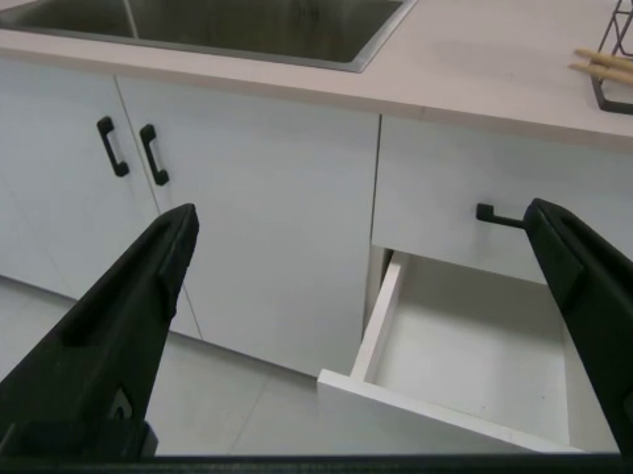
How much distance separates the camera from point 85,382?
0.236ft

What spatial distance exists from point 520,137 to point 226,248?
1.621ft

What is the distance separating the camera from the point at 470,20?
0.73 metres

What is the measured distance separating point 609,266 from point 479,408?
0.61 meters

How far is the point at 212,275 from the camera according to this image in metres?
0.82

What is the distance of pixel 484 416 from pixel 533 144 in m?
0.40

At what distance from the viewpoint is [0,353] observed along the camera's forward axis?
1095 mm

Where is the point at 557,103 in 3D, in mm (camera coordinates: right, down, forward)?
(268, -149, 472)

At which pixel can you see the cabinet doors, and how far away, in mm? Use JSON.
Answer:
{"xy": [255, 224], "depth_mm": 695}

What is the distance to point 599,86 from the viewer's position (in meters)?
0.48

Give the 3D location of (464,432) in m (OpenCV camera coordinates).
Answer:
(0.156, 0.206, 0.445)

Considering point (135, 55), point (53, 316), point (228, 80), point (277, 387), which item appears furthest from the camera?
point (53, 316)

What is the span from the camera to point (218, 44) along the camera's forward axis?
972mm

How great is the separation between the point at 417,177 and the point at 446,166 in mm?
39

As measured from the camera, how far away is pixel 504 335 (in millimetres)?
716

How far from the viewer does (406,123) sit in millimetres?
501

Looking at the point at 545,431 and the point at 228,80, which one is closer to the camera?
the point at 228,80

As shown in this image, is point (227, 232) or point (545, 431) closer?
point (545, 431)
